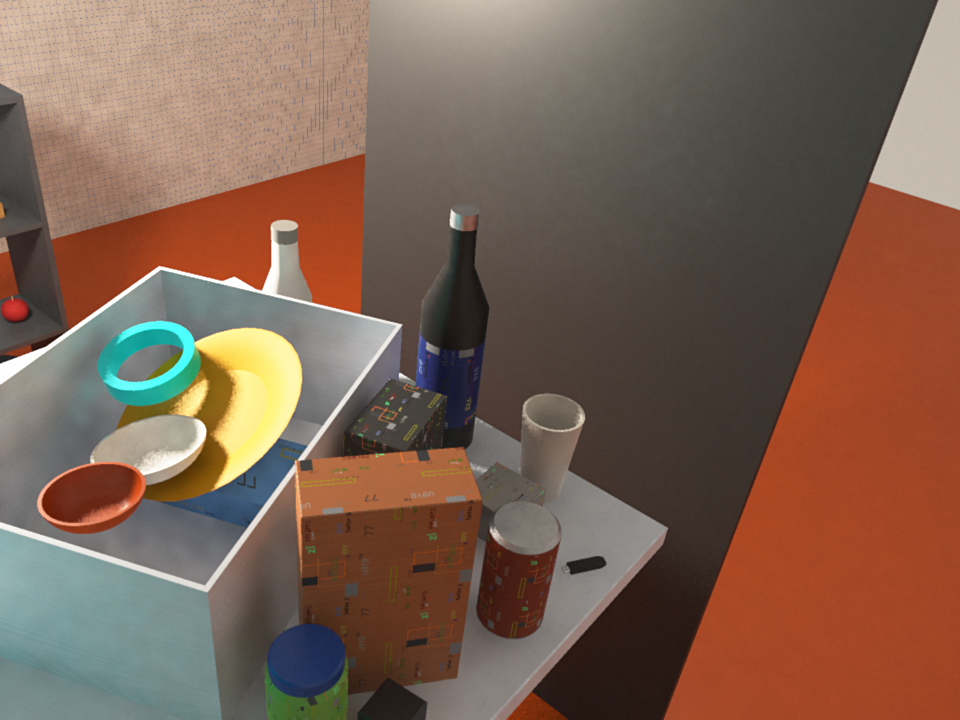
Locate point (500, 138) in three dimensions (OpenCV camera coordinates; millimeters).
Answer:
(31, -332, 1241)

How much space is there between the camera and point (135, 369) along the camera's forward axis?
0.959 metres

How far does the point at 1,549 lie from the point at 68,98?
280.4 cm

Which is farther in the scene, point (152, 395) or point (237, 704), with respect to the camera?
point (152, 395)

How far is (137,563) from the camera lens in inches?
31.94

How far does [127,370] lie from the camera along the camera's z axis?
0.944 m

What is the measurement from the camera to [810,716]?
5.753 ft

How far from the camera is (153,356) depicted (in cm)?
98.9

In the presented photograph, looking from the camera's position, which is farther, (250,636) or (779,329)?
(779,329)

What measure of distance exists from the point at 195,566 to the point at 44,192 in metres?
2.717

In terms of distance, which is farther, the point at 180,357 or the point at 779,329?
the point at 779,329

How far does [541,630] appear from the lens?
2.620ft

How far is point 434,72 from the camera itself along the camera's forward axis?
4.176 ft

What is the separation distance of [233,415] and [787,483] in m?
1.955

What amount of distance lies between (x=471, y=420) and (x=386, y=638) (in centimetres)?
35.1

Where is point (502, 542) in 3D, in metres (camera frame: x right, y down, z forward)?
(0.020, 0.160, 0.725)

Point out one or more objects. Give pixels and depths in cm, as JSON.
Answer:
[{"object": "can", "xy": [517, 569], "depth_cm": 73.0}, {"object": "bottle", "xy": [455, 330], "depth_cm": 90.3}]

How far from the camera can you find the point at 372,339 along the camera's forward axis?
0.930 meters
